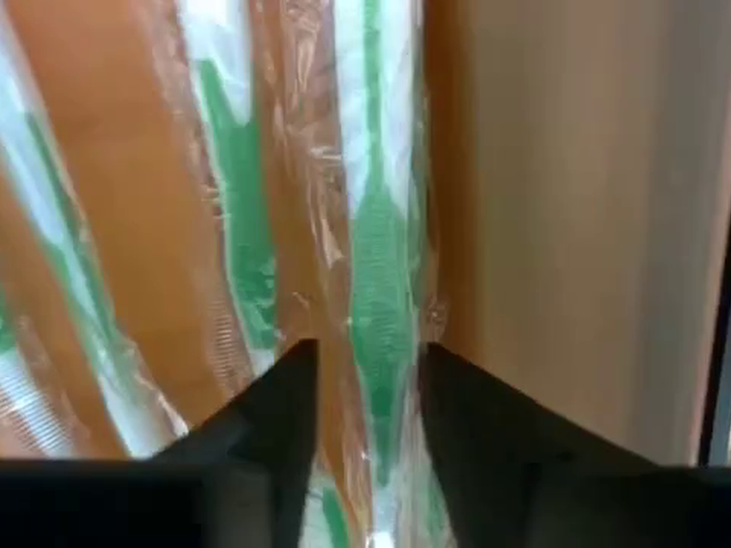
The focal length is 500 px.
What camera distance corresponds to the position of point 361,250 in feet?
0.366

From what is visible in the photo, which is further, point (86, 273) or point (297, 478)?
point (86, 273)

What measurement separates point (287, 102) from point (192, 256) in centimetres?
3.8

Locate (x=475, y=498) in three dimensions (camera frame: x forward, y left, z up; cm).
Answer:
(7.7, -1.7, -3.4)

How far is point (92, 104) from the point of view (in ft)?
0.299

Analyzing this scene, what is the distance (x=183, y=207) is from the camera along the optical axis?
0.333 feet

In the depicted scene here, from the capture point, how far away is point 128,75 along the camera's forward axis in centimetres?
9.2

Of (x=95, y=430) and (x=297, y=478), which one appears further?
(x=95, y=430)

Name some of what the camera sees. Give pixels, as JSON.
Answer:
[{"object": "green-accented wrapped toothbrush", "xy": [378, 289]}]

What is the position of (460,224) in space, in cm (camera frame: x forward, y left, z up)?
(12.3, -2.3, 1.2)

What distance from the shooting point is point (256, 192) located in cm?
10.4

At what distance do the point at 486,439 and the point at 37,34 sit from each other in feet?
0.341

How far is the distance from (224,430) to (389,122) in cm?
7.2

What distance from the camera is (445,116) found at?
0.375ft

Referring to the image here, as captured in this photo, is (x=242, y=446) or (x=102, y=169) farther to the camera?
(x=102, y=169)

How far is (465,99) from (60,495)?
108 millimetres

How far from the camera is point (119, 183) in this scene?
9.6cm

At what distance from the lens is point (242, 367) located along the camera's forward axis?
11.5 centimetres
